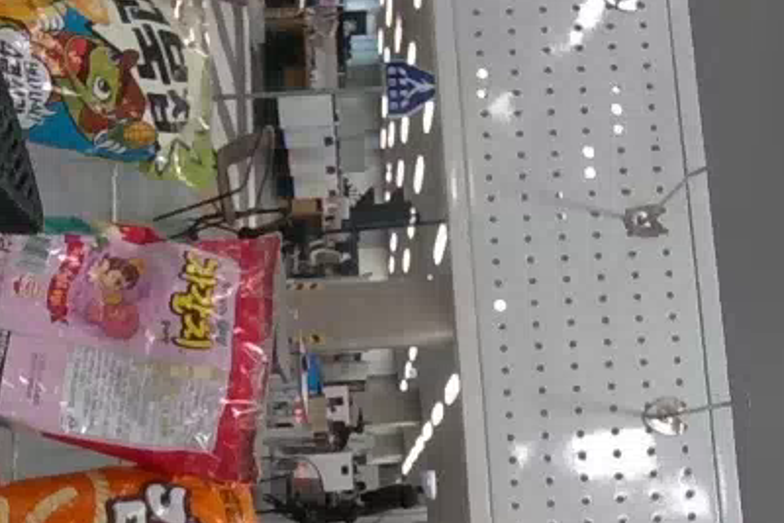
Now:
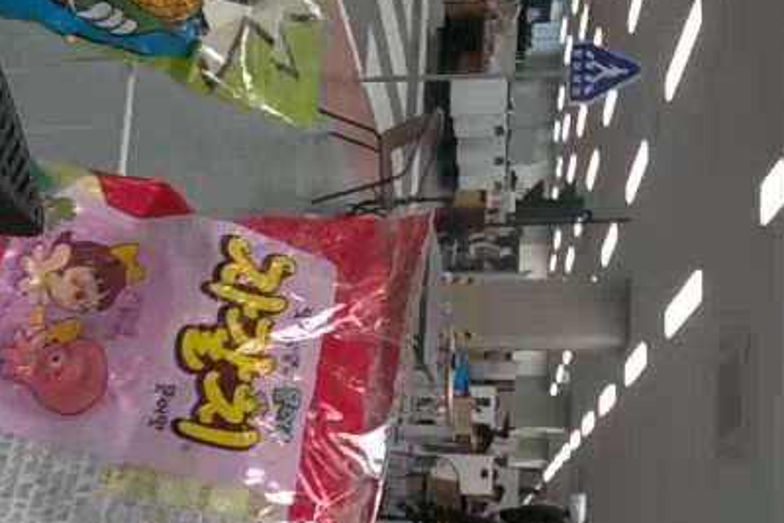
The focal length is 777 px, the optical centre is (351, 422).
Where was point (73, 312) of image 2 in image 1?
[116, 290]
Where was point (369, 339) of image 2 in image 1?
[257, 296]
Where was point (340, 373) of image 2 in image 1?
[245, 313]
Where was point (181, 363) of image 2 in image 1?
[172, 310]
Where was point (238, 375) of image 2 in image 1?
[200, 315]
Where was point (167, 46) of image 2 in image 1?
[139, 157]
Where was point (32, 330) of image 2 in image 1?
[99, 299]
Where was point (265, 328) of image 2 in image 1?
[209, 293]
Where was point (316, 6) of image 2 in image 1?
[207, 125]
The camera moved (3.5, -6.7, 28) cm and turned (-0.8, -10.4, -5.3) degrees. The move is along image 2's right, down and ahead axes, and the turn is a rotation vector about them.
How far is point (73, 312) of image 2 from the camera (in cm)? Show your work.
Same point in image 1: (116, 290)
Lens distortion: small
Corrected for the turn = (116, 290) rotated by (0.8, 10.4, 5.3) degrees = (276, 270)
Parallax in x = 276 - 73 = 203 px
Pixels from centre = 276 - 351 = -75 px
Depth = (focal length · move right - pixels from centre · move ahead) / parallax = (777 · 3.5 - (-75) · 28) / 203 = (2719.5 - (-2100)) / 203 = 4819.5 / 203 = 23.7 cm
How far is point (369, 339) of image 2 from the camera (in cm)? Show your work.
Same point in image 1: (257, 296)
Lens distortion: small
Corrected for the turn = (257, 296) rotated by (0.8, 10.4, 5.3) degrees = (411, 284)
Parallax in y = 284 - 339 = -55 px
Pixels from centre = 284 - 422 = -138 px
Depth = (focal length · move down - pixels from centre · move ahead) / parallax = (777 · (-6.7) - (-138) · 28) / (-55) = (-5205.9 - (-3864)) / (-55) = -1341.9 / (-55) = 24.4 cm
